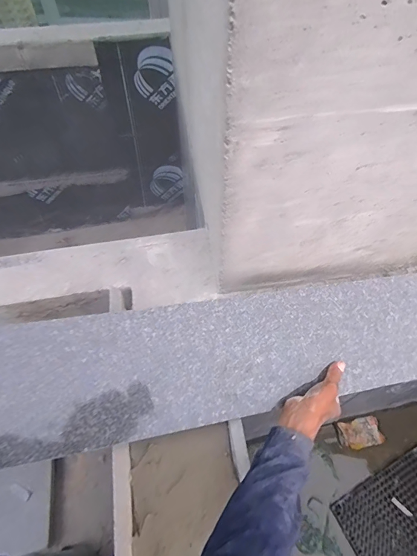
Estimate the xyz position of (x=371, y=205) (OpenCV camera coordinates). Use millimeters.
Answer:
(284, -128, 602)

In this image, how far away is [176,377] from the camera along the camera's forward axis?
610 mm

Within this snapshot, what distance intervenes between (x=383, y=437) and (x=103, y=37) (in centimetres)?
205.9

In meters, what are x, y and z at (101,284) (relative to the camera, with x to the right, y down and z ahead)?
(-0.233, 0.008, 0.817)

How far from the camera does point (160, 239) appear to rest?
87.2 centimetres

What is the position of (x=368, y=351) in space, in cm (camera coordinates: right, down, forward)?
(30.2, 13.2, 67.8)

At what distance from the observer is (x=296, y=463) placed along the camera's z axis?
1.655ft

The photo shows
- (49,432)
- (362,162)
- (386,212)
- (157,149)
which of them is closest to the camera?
(362,162)

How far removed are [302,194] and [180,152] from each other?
1.471m

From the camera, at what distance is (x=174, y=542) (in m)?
0.582

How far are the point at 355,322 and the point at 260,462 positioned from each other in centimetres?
31.8

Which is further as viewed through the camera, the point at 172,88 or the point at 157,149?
the point at 157,149

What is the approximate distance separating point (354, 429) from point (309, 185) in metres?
1.488

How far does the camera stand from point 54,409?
0.568 meters

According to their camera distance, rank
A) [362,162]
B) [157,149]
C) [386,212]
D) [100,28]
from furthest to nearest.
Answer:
1. [157,149]
2. [100,28]
3. [386,212]
4. [362,162]

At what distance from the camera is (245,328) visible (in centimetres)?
65.1

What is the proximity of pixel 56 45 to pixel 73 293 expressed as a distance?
1099mm

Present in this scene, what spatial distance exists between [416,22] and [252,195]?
0.918 feet

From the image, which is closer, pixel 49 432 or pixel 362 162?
pixel 362 162

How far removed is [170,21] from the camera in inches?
54.10

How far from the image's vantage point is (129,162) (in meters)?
1.891

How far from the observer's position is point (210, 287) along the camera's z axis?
32.04 inches

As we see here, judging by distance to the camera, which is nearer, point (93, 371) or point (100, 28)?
point (93, 371)
